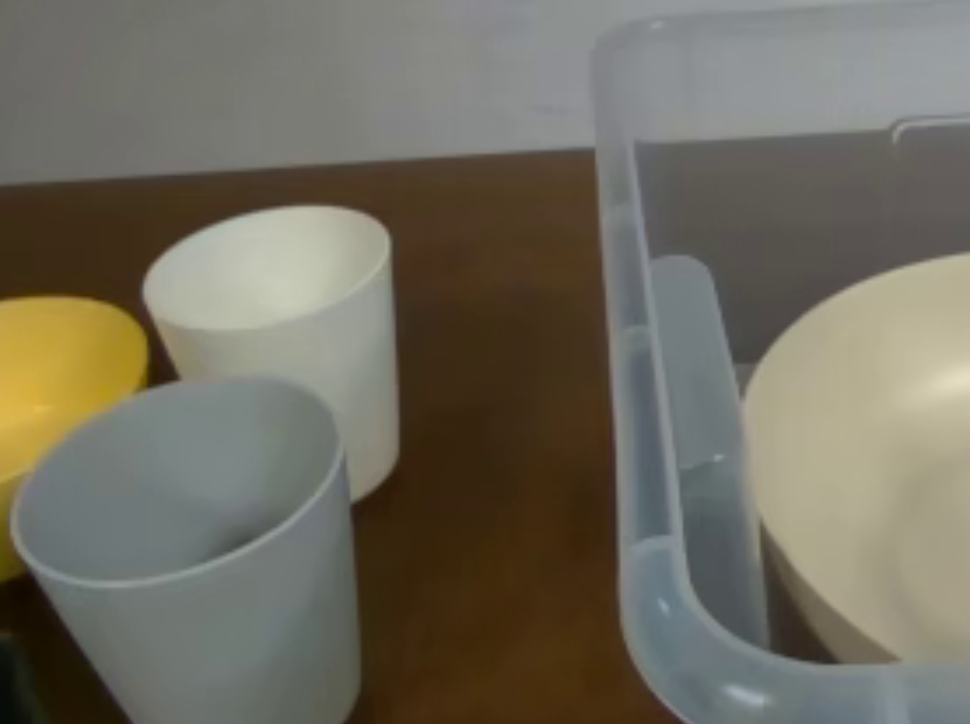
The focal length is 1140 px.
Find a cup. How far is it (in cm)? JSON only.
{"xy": [180, 512], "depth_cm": 29.9}
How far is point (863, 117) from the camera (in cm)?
38.1
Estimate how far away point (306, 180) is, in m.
0.630
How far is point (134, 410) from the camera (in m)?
0.289
